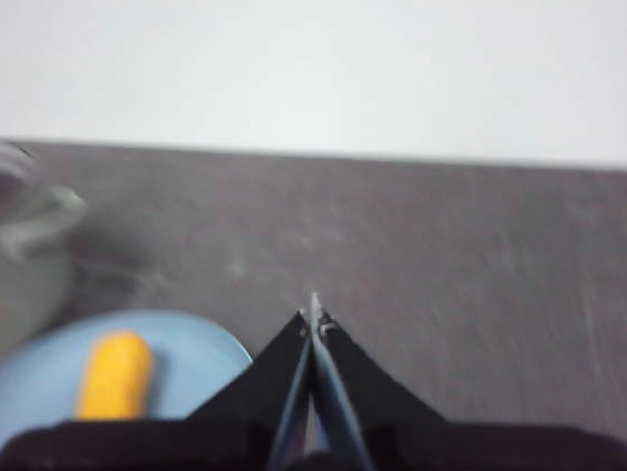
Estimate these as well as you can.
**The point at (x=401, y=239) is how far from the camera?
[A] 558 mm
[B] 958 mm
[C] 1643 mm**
[A] 558 mm

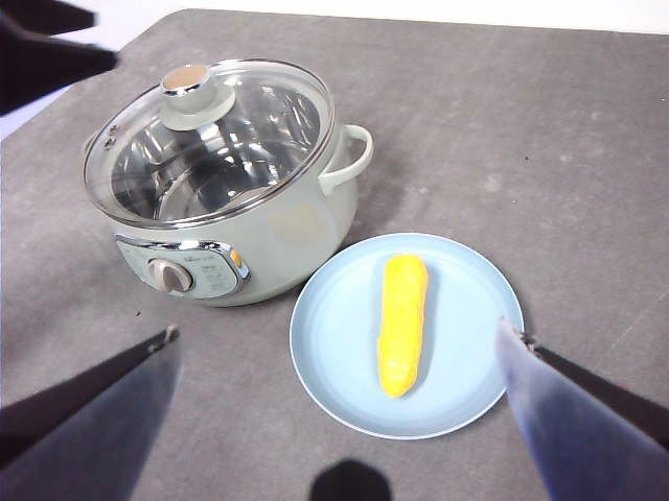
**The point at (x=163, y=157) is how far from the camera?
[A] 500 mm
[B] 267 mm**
[A] 500 mm

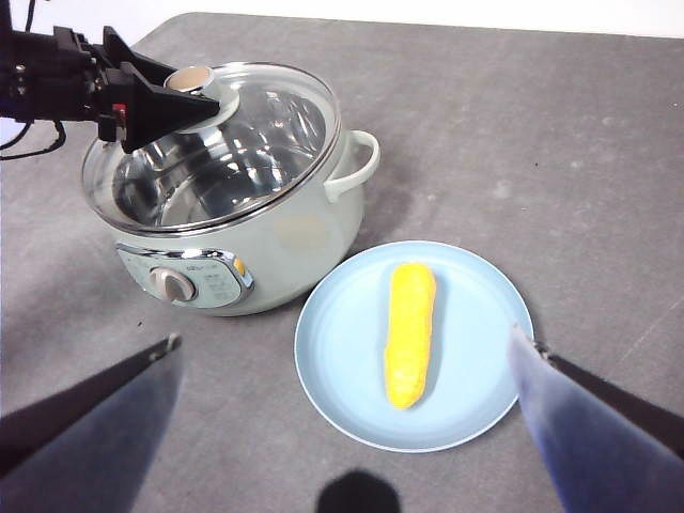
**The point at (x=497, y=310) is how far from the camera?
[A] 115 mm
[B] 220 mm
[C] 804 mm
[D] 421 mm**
[D] 421 mm

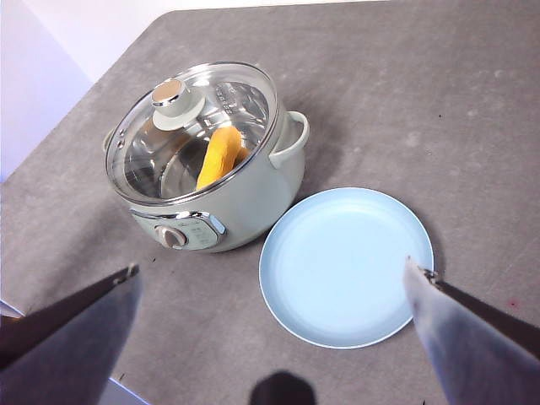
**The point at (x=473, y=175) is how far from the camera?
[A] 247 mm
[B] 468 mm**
[B] 468 mm

